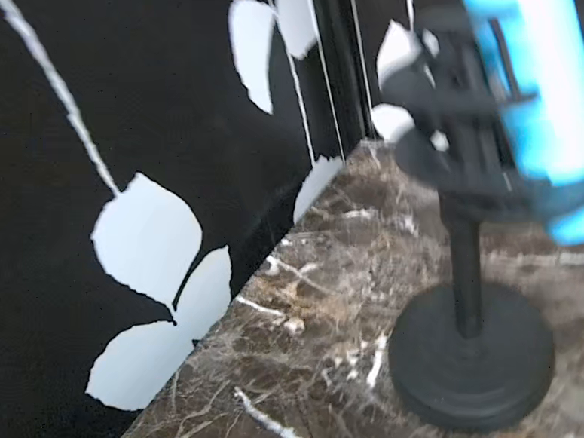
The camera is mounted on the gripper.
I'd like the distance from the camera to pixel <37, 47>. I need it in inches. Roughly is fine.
Its depth is about 13in.

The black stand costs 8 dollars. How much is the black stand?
The black stand costs 8 dollars.

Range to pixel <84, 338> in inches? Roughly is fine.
About 15in from the camera.

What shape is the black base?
The black base is a round disc.

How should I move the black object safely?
Grip its upright post firmly

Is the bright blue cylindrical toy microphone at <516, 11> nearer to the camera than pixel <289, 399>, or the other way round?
I'd say the bright blue cylindrical toy microphone at <516, 11>.

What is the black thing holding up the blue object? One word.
Stand

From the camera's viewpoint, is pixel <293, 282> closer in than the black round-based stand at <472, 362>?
No

